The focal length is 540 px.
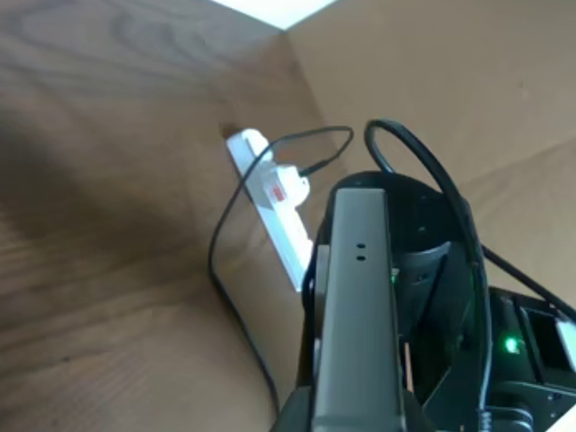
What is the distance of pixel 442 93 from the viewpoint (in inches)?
38.41

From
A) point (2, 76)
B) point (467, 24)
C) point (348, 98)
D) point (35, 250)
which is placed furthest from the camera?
point (348, 98)

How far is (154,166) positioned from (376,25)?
25.10 inches

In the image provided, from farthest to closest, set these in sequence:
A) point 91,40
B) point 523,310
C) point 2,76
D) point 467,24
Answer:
1. point 467,24
2. point 91,40
3. point 2,76
4. point 523,310

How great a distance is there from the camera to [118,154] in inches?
19.36

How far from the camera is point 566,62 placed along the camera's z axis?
879 mm

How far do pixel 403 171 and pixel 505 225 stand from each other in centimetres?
22.1

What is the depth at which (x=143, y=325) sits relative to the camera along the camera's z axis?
43.2cm

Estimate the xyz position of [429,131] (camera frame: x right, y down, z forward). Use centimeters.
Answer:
(26.9, -16.0, 99.7)

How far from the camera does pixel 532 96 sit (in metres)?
0.91

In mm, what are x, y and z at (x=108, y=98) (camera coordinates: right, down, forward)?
(-157, -105, 510)

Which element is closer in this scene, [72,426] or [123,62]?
[72,426]

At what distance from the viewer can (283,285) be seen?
659 millimetres

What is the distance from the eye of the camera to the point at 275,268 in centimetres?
66.0

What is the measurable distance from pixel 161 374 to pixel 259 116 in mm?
465

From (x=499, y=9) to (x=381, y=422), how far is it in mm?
995

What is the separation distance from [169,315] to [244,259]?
15.5 cm

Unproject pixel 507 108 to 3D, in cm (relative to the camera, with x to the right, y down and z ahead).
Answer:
(39.7, -19.6, 93.2)

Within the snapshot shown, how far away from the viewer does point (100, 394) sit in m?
0.37

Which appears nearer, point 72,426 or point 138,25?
point 72,426

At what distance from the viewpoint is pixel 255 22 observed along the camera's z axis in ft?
3.15

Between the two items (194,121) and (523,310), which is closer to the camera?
(523,310)

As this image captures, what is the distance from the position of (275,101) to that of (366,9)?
28.7cm
